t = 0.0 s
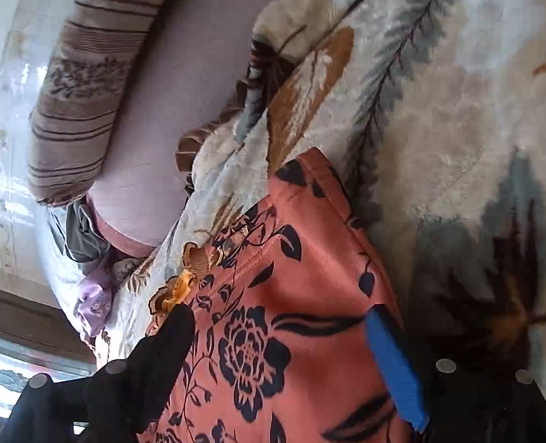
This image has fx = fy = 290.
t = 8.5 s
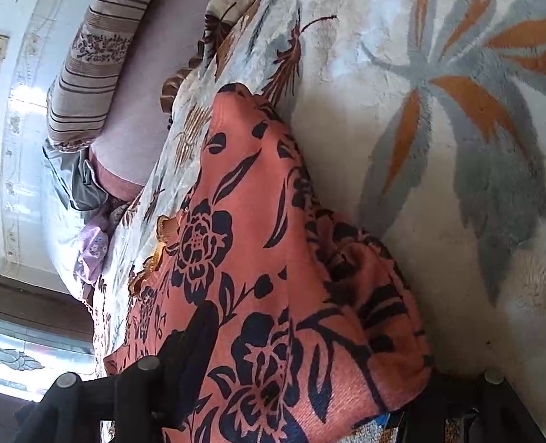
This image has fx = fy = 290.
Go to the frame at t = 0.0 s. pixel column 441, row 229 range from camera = 13 centimeters
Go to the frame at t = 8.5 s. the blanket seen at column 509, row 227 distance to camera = 7 centimeters
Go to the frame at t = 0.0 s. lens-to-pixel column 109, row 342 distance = 68 centimeters
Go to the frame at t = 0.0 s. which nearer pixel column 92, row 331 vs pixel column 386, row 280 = Pixel column 386, row 280
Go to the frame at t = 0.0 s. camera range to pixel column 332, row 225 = 16 centimeters
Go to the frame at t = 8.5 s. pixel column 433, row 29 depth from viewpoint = 11 centimeters
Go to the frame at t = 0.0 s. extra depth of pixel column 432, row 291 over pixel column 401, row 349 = 4 centimeters
